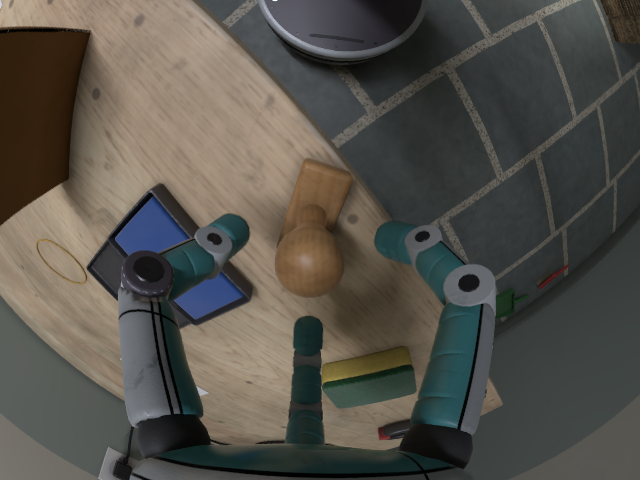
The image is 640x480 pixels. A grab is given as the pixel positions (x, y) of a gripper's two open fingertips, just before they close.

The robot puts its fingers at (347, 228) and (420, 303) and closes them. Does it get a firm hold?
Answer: No

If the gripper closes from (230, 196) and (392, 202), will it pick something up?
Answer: No

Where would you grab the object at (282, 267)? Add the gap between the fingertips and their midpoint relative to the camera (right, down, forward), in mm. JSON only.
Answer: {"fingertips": [[257, 237], [363, 242]], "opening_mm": 52, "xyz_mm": [-5, 0, 130]}

